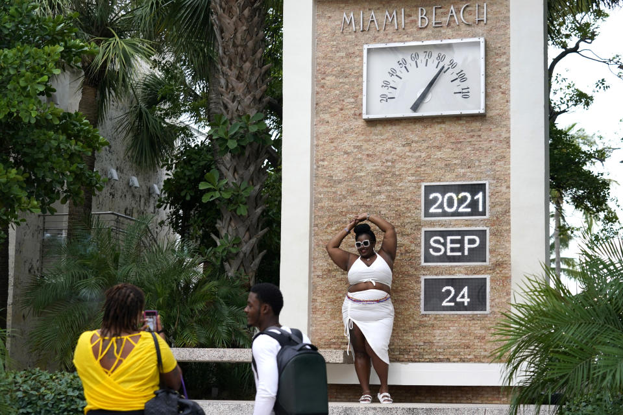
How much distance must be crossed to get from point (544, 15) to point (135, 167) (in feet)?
50.9

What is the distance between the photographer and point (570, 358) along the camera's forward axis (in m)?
6.83

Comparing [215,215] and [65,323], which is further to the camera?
[215,215]

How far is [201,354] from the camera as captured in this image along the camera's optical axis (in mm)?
11062

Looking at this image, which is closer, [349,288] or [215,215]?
[349,288]

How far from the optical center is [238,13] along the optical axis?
15414 millimetres

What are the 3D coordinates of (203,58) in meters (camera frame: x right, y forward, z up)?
(-2.40, 19.34, 3.32)

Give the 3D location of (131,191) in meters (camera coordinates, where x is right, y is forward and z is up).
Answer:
(-5.10, 24.64, 0.45)

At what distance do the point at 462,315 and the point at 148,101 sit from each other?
13.2 meters

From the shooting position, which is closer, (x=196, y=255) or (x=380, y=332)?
(x=380, y=332)

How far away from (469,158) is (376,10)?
249 cm

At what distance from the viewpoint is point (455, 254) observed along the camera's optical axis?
1127 centimetres

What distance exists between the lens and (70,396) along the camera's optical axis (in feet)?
30.4

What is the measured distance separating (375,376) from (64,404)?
4.01m

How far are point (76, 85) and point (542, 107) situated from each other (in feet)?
44.5

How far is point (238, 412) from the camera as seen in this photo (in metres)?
9.61

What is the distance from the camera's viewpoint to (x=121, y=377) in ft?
15.4

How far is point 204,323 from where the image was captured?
46.0ft

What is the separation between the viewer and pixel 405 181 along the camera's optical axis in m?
11.5

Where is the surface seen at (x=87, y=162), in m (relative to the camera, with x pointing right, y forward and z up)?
(-4.71, 18.28, 0.95)

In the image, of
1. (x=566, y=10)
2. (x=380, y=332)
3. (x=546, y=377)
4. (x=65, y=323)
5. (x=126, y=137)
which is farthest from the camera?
(x=126, y=137)

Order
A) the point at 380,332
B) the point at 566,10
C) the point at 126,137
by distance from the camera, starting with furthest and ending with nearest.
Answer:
1. the point at 126,137
2. the point at 566,10
3. the point at 380,332

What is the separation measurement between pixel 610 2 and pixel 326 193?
8.55 metres
